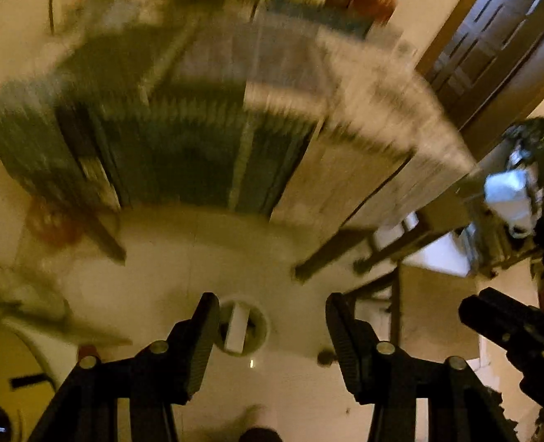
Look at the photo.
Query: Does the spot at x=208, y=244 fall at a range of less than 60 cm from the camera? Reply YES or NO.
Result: NO
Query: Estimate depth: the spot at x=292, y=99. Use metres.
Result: 0.264 m
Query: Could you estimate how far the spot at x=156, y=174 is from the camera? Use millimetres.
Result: 327 mm
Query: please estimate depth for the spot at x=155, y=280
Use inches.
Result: 32.6 in
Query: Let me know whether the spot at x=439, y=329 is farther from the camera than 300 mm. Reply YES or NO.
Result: YES
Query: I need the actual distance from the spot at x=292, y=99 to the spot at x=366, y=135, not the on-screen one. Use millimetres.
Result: 95 mm
